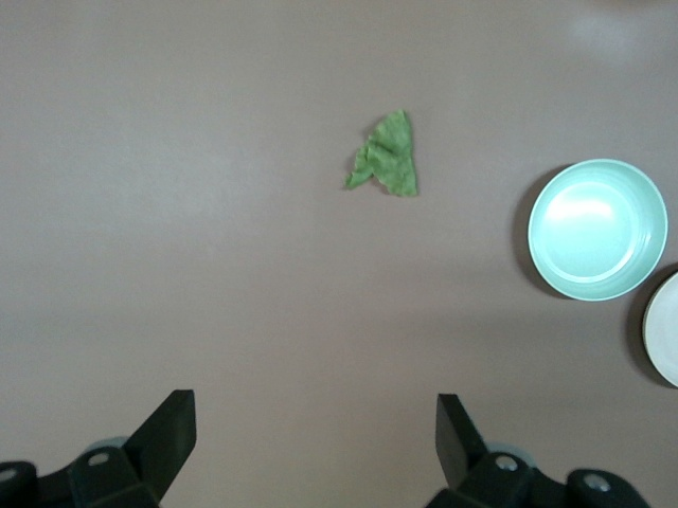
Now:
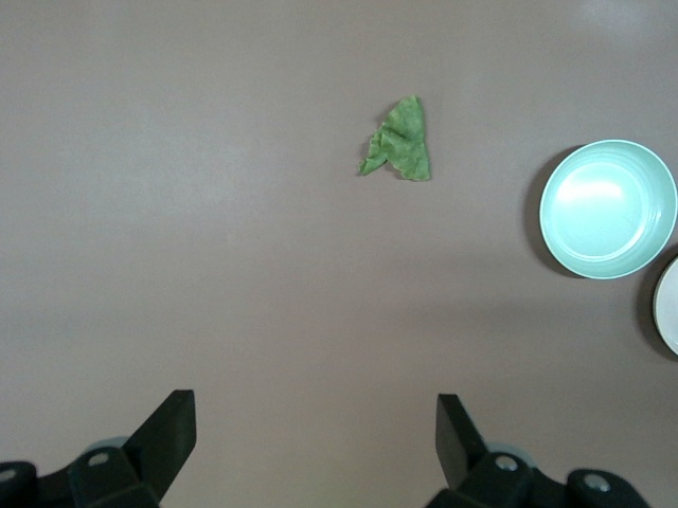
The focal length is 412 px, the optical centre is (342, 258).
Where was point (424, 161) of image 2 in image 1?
[411, 176]
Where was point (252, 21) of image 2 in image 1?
[239, 30]
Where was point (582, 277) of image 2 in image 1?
[570, 299]
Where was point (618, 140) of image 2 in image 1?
[607, 160]
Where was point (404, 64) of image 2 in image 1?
[392, 77]
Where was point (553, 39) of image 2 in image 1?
[543, 57]
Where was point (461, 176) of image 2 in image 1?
[449, 192]
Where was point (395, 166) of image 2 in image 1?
[381, 181]
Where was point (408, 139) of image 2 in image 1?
[395, 153]
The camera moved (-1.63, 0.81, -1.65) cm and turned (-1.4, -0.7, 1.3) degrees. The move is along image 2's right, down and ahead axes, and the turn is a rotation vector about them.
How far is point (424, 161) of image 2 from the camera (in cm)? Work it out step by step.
In image 1: (411, 176)
Lens distortion: small
Corrected for the turn = (411, 176) rotated by (1.4, 0.7, -1.3) degrees = (415, 164)
Shift in x = 415 - 424 = -9 px, too small to triangulate
Depth: about 57.6 cm
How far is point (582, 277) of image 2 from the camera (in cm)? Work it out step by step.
In image 1: (570, 299)
Lens distortion: small
Corrected for the turn = (570, 299) rotated by (1.4, 0.7, -1.3) degrees = (577, 284)
Shift in y = 284 - 277 = 7 px, too small to triangulate
Depth: about 61.9 cm
